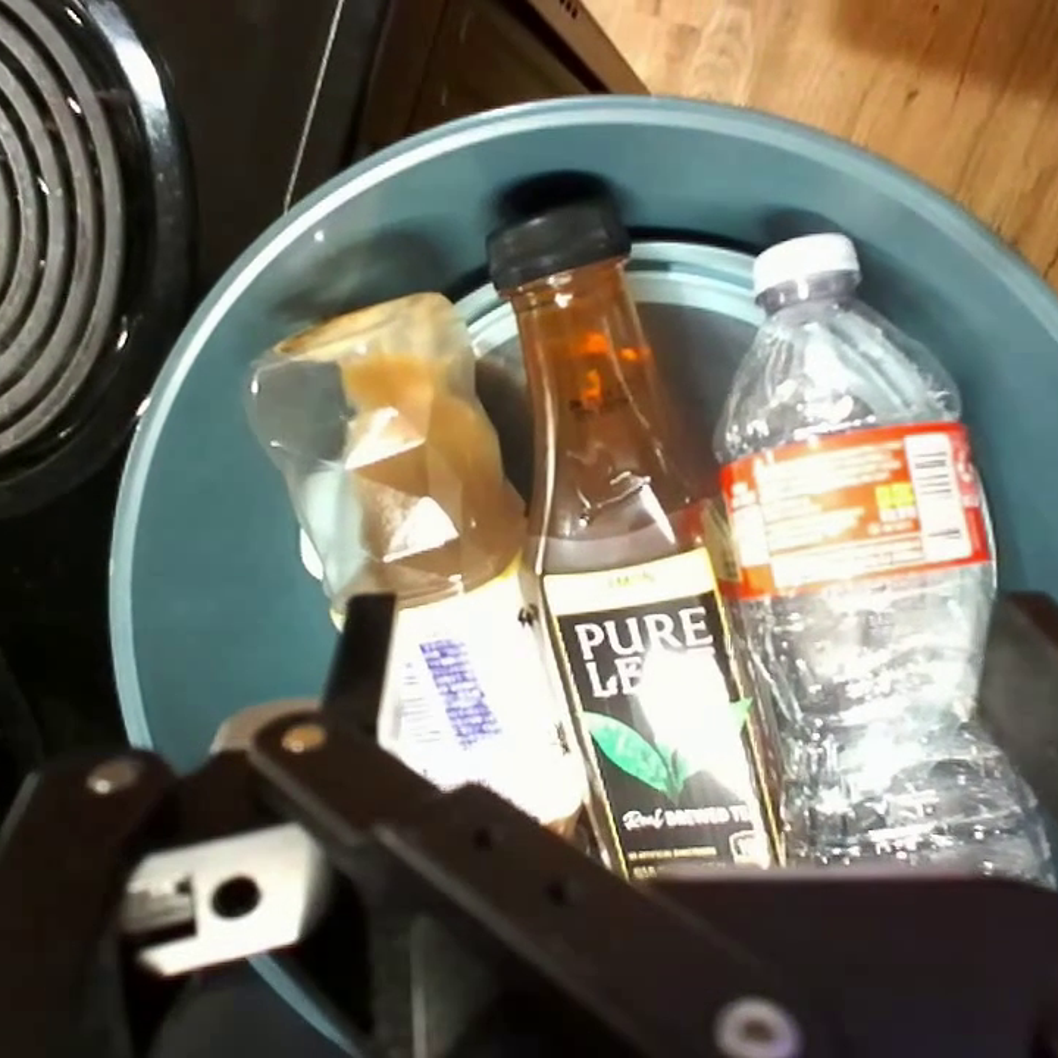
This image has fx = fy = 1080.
To land on the large round blue bowl at (723, 178), should the brown tea bottle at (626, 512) move up or down on screen?
Options: down | up
Answer: up
Would the red label turn out narrow enough for fingers spreading to 0.08 m?
Options: No | Yes
Answer: Yes
For the red label to reach the large round blue bowl at (723, 178), which vertical direction in the image does it need to move?
Options: up | down
Answer: up
Moving the red label horizontally to reach the brown tea bottle: right or left?
Options: left | right
Answer: left
